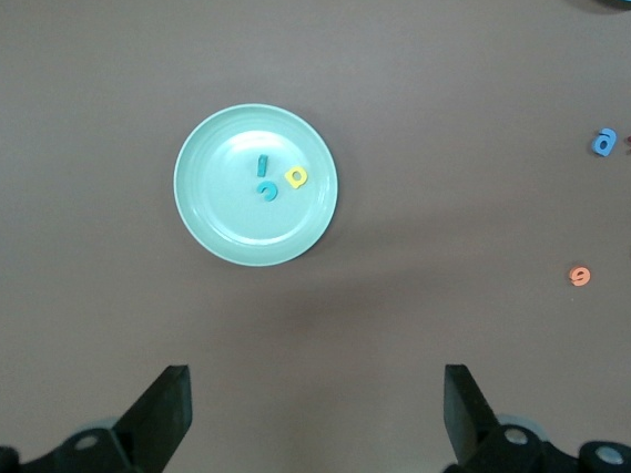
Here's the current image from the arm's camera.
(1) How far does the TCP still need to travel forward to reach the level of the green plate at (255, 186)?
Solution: 0.38 metres
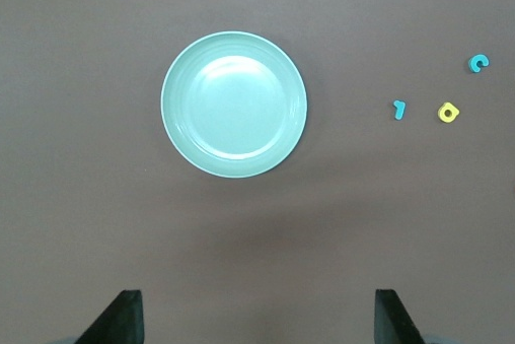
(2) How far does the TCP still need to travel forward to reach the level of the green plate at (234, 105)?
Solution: 0.39 metres
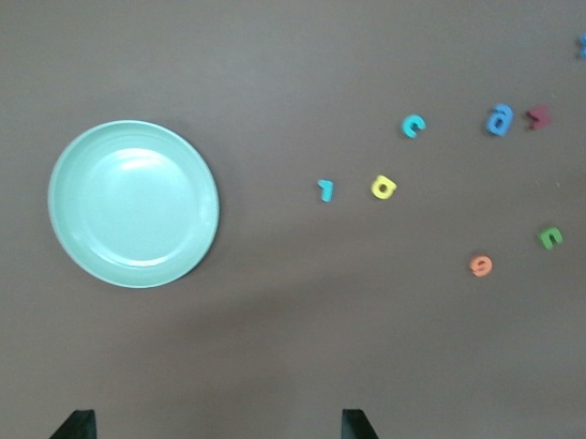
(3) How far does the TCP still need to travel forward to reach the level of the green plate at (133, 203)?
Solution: 0.35 metres
